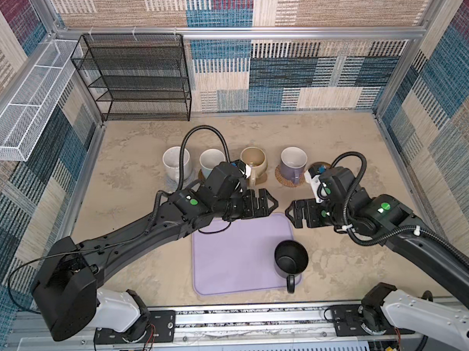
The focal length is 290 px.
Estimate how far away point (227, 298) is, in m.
0.793
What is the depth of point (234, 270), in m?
0.820
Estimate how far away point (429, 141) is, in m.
0.971
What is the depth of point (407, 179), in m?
1.079
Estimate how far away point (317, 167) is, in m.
0.713
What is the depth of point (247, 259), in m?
0.844
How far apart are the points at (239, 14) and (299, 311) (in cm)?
89.1
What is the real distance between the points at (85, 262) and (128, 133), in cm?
79.7
